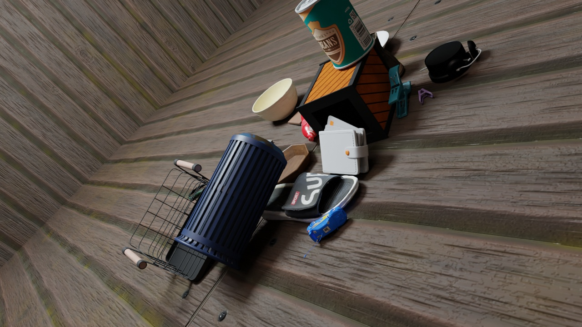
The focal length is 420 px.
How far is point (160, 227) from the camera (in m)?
0.871
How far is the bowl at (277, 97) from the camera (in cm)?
126.7
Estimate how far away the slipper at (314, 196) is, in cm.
83.8
